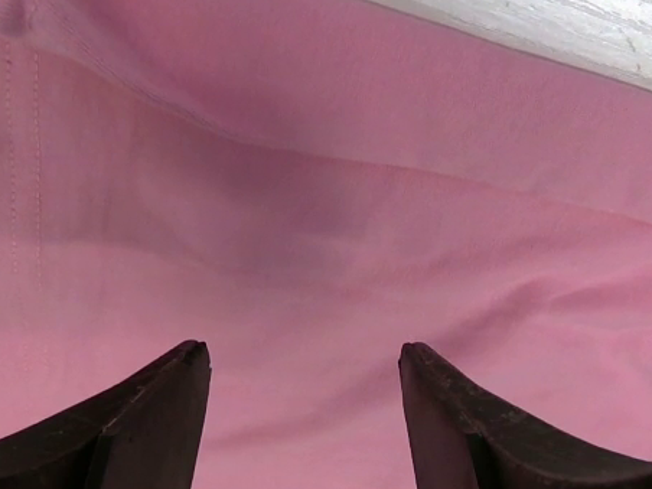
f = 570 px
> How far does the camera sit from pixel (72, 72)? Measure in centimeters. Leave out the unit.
13.8
